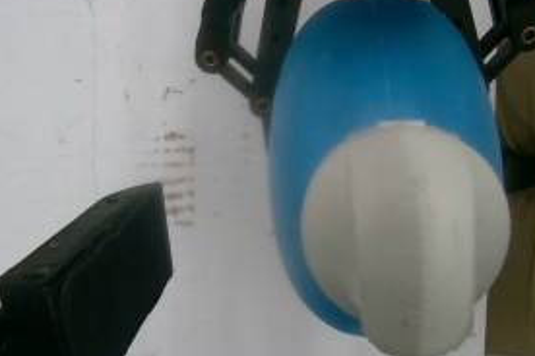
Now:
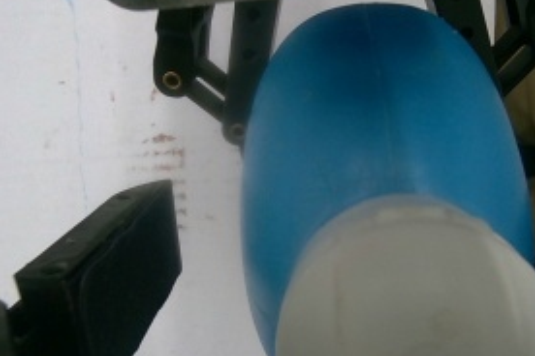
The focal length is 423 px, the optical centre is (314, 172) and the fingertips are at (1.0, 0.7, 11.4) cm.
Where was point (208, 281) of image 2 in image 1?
[212, 277]
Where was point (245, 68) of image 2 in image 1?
[271, 49]
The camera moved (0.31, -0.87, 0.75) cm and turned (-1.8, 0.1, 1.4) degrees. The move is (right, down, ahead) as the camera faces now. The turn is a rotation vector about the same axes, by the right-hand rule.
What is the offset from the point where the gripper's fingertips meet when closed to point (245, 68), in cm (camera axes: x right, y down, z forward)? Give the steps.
Same point in image 1: (271, 49)
Lens distortion: small
Corrected for the turn = (271, 49) rotated by (1.8, -0.1, -1.4) degrees = (267, 36)
Parallax in y = 36 − 68 = -32 px
Pixels from centre = 36 − 172 = -136 px
Depth = (focal length × move down − pixels from centre × move ahead) / parallax = (423 × (-0.87) − (-136) × 0.75) / (-32) = (-368.01 − (-102)) / (-32) = -266.01 / (-32) = 8.3 cm
Right of the camera = (x − centre x) × depth / focal length = (245 − 314) × 8.3 / 423 = -1.4 cm
Down from the camera = (y − centre y) × depth / focal length = (68 − 172) × 8.3 / 423 = -2.0 cm
Offset = (right, down, depth) − fingertips = (-1.4, -2.0, 8.3) − (1.0, 0.7, 11.4) = (-2.4, -2.7, -3.1) cm
Between the fingers? no
